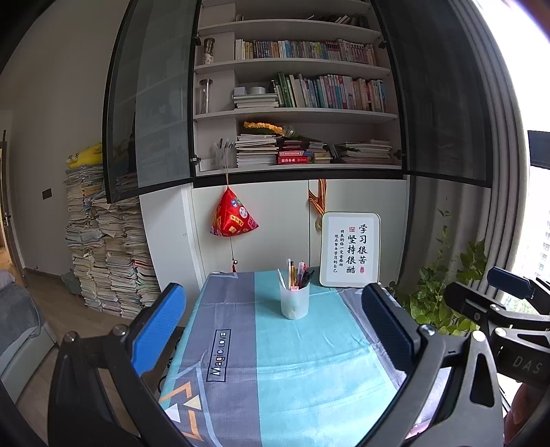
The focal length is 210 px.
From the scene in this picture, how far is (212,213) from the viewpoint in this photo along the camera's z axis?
2.985 ft

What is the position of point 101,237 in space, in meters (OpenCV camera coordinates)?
(-1.069, 0.078, 0.962)

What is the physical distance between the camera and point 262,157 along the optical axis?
2.999 ft

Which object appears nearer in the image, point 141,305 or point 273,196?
point 273,196

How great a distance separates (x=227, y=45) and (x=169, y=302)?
1.198m

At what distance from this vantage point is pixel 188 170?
85.1 cm

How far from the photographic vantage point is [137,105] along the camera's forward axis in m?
0.458

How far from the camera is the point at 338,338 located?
0.421m

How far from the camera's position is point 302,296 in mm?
489

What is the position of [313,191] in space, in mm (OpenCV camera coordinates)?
(162, -146, 905)

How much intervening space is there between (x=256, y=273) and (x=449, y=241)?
83.9 centimetres

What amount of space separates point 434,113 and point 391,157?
0.378 metres

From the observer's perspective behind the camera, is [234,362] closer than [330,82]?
Yes

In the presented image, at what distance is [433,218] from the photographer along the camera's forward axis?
2.654ft

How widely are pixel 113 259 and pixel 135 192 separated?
84.9 cm

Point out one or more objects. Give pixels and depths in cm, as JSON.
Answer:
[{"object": "translucent white pen cup", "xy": [295, 301], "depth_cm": 48.9}, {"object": "leafy plant", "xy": [440, 304], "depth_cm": 57.0}, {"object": "tablecloth", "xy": [309, 378], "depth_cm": 32.1}, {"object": "framed calligraphy sign", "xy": [351, 249], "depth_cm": 63.4}]

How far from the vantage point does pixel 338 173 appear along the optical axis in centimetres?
90.1

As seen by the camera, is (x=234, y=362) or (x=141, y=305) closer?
(x=234, y=362)
